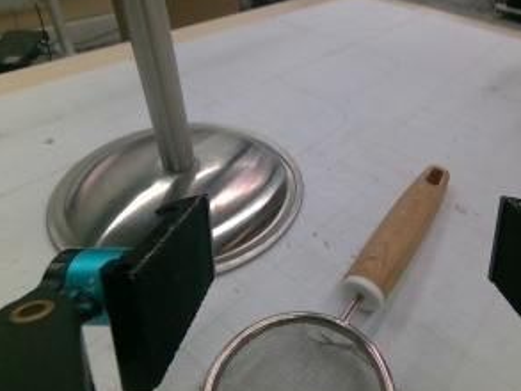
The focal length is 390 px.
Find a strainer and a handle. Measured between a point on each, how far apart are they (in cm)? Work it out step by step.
Strainer: at (299, 363), depth: about 16.4 cm
Handle: at (386, 255), depth: about 18.6 cm
Difference in the image plane: about 5.9 cm
Depth difference = 18.6 - 16.4 = 2.2 cm
Total distance = sqrt(difference in the image plane^2 + depth difference^2) = sqrt(5.9^2 + 2.2^2) = 6.3 cm
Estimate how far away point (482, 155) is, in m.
0.294
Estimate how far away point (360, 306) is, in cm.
18.3
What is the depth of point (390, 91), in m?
0.364
